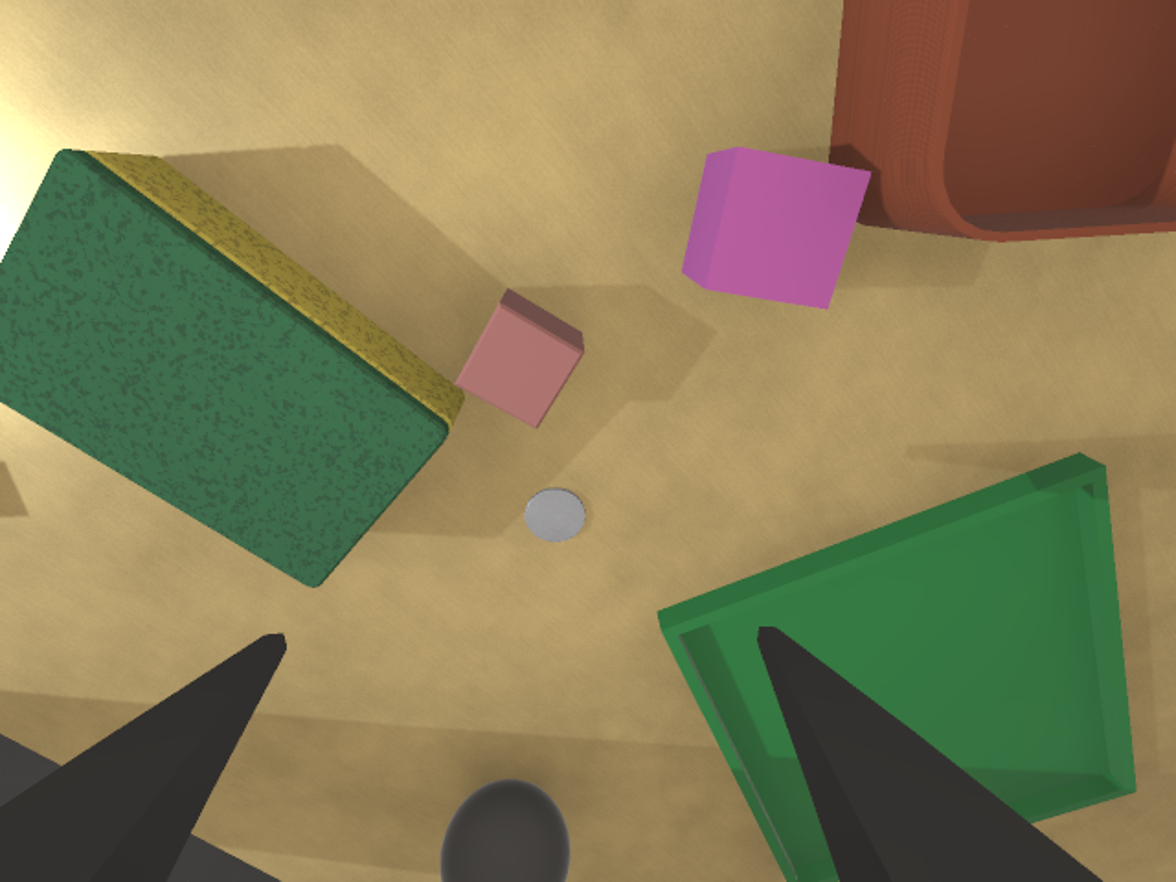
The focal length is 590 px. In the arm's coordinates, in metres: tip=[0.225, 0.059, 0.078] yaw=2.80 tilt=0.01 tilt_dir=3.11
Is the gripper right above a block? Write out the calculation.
Block: pixel (772, 226)
Spot straight below the gripper: (541, 437)
Offset right in the picture ≈ 0.064 m
Offset up in the picture ≈ 0.074 m
Picture right, in the arm's axes = (cos(yaw), sin(yaw)) = (cos(2.80), sin(2.80)) = (-0.942, 0.335)
Picture up, in the arm's axes = (-sin(yaw), cos(yaw)) = (-0.335, -0.942)
Move = offset right * picture right + offset up * picture up = 0.064 * (-0.942, 0.335) + 0.074 * (-0.335, -0.942) = (-0.085, -0.048) m
New position = tip + move = (0.225, 0.059) + (-0.085, -0.048) = (0.140, 0.011) m
Distance to move = sqrt((-0.085)^2 + (-0.048)^2) = 0.098 m
Lined up (within 0.02 m)? 0.098 >= 0.02, so no
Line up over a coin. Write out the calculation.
Coin: pixel (555, 515)
Spot straight below the gripper: (541, 437)
Offset right in the picture ≈ 0.005 m
Offset up in the picture ≈ -0.031 m
Picture right, in the arm's axes = (cos(yaw), sin(yaw)) = (cos(2.80), sin(2.80)) = (-0.942, 0.335)
Picture up, in the arm's axes = (-sin(yaw), cos(yaw)) = (-0.335, -0.942)
Move = offset right * picture right + offset up * picture up = 0.005 * (-0.942, 0.335) + (-0.031) * (-0.335, -0.942) = (0.006, 0.031) m
New position = tip + move = (0.225, 0.059) + (0.006, 0.031) = (0.231, 0.090) m
Distance to move = sqrt(0.006^2 + 0.031^2) = 0.032 m
Lined up to begin with (within 0.02 m)? 0.032 >= 0.02, so no
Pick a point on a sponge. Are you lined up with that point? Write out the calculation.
Sponge: pixel (210, 362)
Spot straight below the gripper: (541, 437)
Offset right in the picture ≈ -0.088 m
Offset up in the picture ≈ 0.039 m
Picture right, in the arm's axes = (cos(yaw), sin(yaw)) = (cos(2.80), sin(2.80)) = (-0.942, 0.335)
Picture up, in the arm's axes = (-sin(yaw), cos(yaw)) = (-0.335, -0.942)
Move = offset right * picture right + offset up * picture up = -0.088 * (-0.942, 0.335) + 0.039 * (-0.335, -0.942) = (0.070, -0.066) m
New position = tip + move = (0.225, 0.059) + (0.070, -0.066) = (0.295, -0.007) m
Distance to move = sqrt(0.070^2 + (-0.066)^2) = 0.096 m
Lined up (within 0.02 m)? 0.096 >= 0.02, so no
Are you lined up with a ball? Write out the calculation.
Ball: pixel (506, 836)
Spot straight below the gripper: (541, 437)
Offset right in the picture ≈ -0.017 m
Offset up in the picture ≈ -0.160 m
Picture right, in the arm's axes = (cos(yaw), sin(yaw)) = (cos(2.80), sin(2.80)) = (-0.942, 0.335)
Picture up, in the arm's axes = (-sin(yaw), cos(yaw)) = (-0.335, -0.942)
Move = offset right * picture right + offset up * picture up = -0.017 * (-0.942, 0.335) + (-0.160) * (-0.335, -0.942) = (0.070, 0.145) m
New position = tip + move = (0.225, 0.059) + (0.070, 0.145) = (0.295, 0.204) m
Distance to move = sqrt(0.070^2 + 0.145^2) = 0.161 m
Lined up (within 0.02 m)? 0.161 >= 0.02, so no
